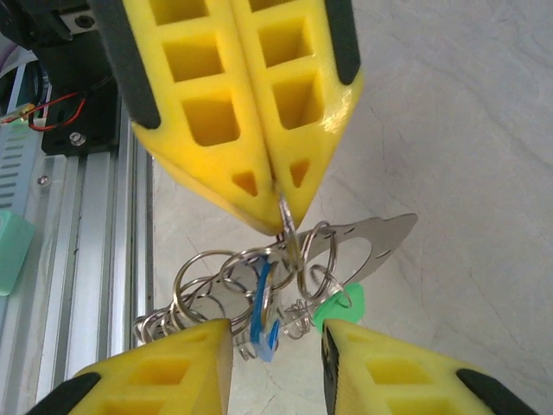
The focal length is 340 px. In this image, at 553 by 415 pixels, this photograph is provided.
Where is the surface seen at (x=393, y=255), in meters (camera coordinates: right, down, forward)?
(0.101, 0.039, 0.282)

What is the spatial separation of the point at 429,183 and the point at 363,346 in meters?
0.278

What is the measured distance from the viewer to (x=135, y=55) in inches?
2.57

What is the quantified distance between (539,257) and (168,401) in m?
0.331

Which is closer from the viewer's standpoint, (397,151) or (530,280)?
(530,280)

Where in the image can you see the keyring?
(206, 275)

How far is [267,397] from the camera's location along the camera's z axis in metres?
0.233

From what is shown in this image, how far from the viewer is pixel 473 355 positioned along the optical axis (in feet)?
0.808

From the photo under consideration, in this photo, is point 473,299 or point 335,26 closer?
point 335,26

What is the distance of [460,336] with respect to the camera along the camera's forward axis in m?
0.252

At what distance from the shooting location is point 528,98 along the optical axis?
0.369 meters

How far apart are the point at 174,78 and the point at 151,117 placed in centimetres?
1.0

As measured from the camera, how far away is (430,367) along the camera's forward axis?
0.065 meters

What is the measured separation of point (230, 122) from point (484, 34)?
483 millimetres

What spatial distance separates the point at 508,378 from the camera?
0.786 ft

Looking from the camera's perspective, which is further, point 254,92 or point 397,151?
point 397,151

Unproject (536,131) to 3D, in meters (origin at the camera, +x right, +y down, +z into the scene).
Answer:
(0.272, -0.079, 0.347)

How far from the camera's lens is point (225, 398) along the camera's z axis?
0.269 ft
